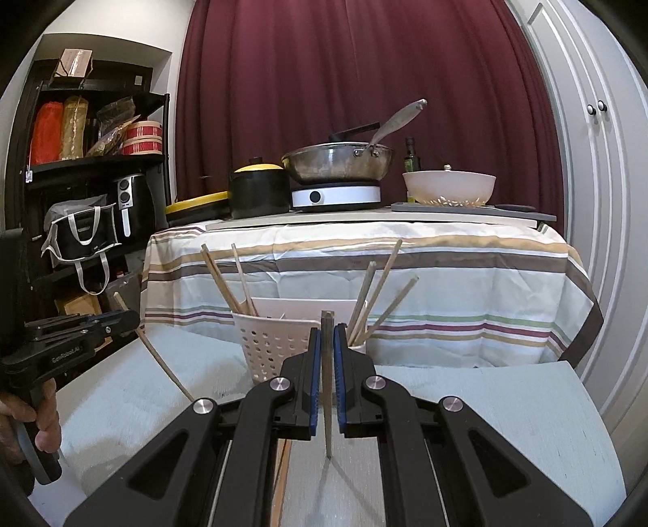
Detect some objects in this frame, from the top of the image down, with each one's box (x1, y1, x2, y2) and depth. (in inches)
stainless steel wok: [281, 99, 427, 185]; 21.6 in
red round box: [125, 121, 162, 141]; 30.3 in
dark glass bottle: [404, 137, 421, 203]; 29.6 in
red round box: [122, 137, 162, 155]; 32.1 in
black pot: [228, 157, 291, 219]; 28.2 in
white bowl: [403, 171, 496, 207]; 18.5 in
black air fryer: [111, 173, 155, 243]; 32.1 in
white induction cooker: [292, 182, 381, 212]; 23.5 in
striped tablecloth: [142, 222, 602, 367]; 16.1 in
white plastic basket: [232, 298, 356, 383]; 12.4 in

